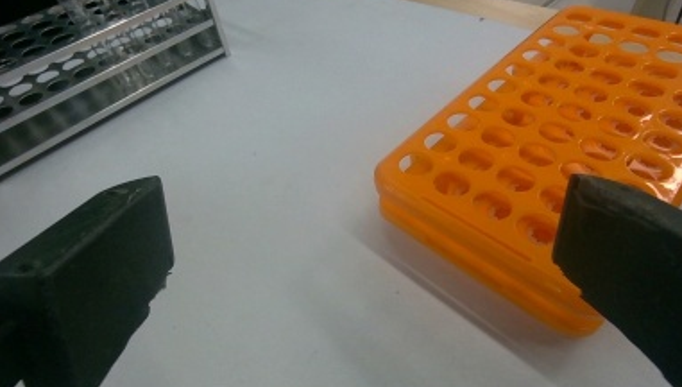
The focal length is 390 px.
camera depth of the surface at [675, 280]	6.1 centimetres.
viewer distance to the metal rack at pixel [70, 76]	32.6 centimetres.
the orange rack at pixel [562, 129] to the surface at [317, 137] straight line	16.8 centimetres.
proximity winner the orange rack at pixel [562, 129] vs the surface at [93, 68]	The orange rack at pixel [562, 129].
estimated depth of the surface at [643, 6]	127.5 centimetres.
